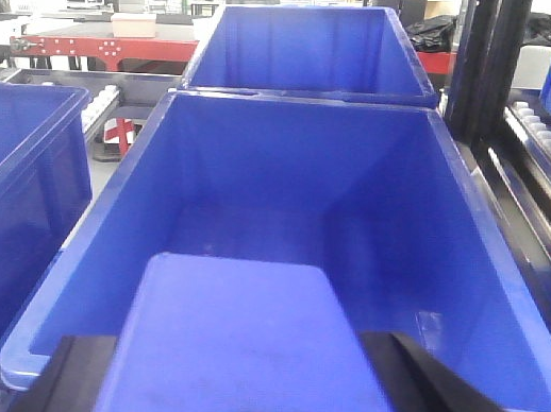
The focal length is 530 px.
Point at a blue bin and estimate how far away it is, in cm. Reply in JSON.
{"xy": [346, 53], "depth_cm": 108.3}
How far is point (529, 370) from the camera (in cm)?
34.7
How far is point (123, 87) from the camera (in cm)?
121.2
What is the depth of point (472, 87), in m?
0.981
